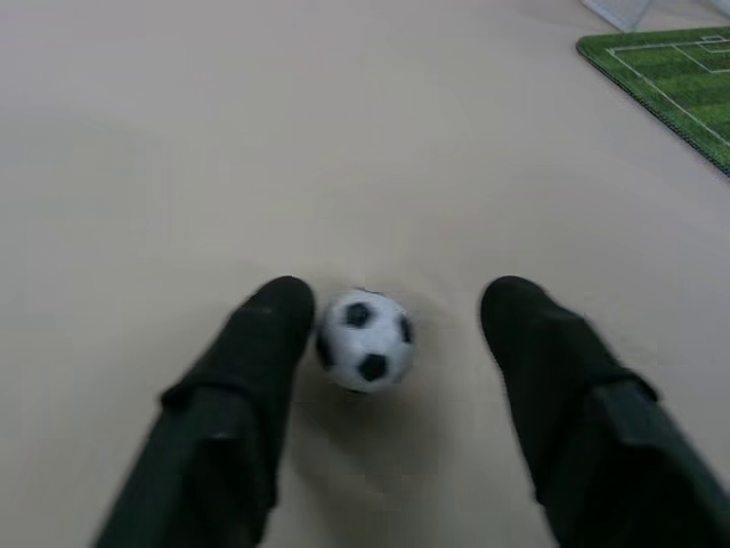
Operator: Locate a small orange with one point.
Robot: I don't see the small orange anywhere in the frame.
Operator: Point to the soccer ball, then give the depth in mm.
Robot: (365, 340), 91 millimeters
